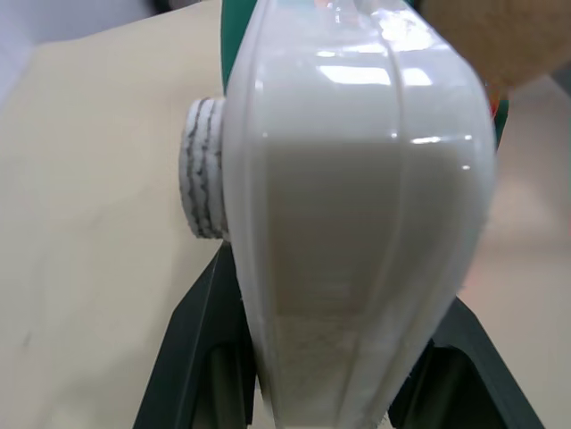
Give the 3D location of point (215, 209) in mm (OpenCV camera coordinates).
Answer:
(-12, -1, 60)

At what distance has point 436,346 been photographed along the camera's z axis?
0.194 ft

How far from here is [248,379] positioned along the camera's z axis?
65mm

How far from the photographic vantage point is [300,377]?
0.207 ft

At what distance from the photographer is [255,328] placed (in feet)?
0.197

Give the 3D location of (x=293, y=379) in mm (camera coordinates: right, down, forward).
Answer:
(1, 30, 64)

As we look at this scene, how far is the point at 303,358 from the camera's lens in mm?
61

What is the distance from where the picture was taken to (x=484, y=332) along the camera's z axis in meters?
0.063

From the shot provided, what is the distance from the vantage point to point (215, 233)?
0.061 metres

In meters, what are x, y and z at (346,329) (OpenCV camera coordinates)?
(0.010, 0.019, 0.057)

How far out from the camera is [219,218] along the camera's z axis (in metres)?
0.060

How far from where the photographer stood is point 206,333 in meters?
0.059

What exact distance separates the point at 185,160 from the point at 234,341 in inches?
1.24
